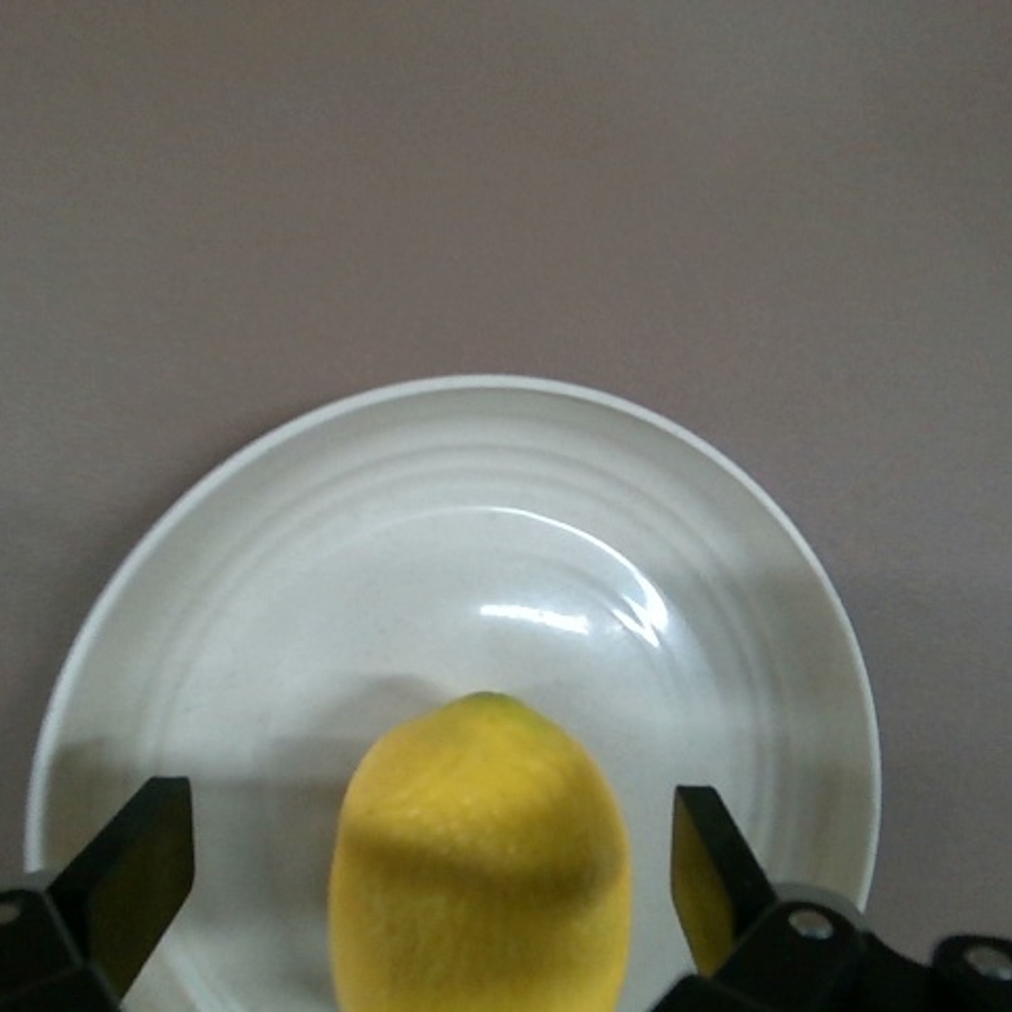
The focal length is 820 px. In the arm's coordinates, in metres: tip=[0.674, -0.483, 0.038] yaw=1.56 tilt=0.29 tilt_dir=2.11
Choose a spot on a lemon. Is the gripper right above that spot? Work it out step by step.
Lemon: pixel (479, 865)
Going straight down, the gripper lands at: (433, 824)
Gap right in the picture ≈ 0.005 m
Gap up in the picture ≈ -0.002 m
Picture right, in the arm's axes = (cos(yaw), sin(yaw)) = (cos(1.56), sin(1.56)) = (0.011, 1.000)
Picture up, in the arm's axes = (-sin(yaw), cos(yaw)) = (-1.000, 0.011)
Move = gap right · picture right + gap up · picture up = 0.005 · (0.011, 1.000) + (-0.002) · (-1.000, 0.011) = (0.002, 0.005) m
Goal = tip + move = (0.674, -0.483) + (0.002, 0.005) = (0.676, -0.478) m
Distance to move = √(0.002² + 0.005²) = 0.005 m
Lined up (within 0.02 m)? 0.005 < 0.02, so yes
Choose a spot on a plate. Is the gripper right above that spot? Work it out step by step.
Plate: pixel (439, 485)
Going straight down, the gripper lands at: (433, 824)
Gap right in the picture ≈ 0.007 m
Gap up in the picture ≈ 0.071 m
Picture right, in the arm's axes = (cos(yaw), sin(yaw)) = (cos(1.56), sin(1.56)) = (0.011, 1.000)
Picture up, in the arm's axes = (-sin(yaw), cos(yaw)) = (-1.000, 0.011)
Move = gap right · picture right + gap up · picture up = 0.007 · (0.011, 1.000) + 0.071 · (-1.000, 0.011) = (-0.071, 0.008) m
Goal = tip + move = (0.674, -0.483) + (-0.071, 0.008) = (0.603, -0.475) m
Distance to move = √((-0.071)² + 0.008²) = 0.071 m
Lined up (within 0.02 m)? 0.071 ≥ 0.02, so no
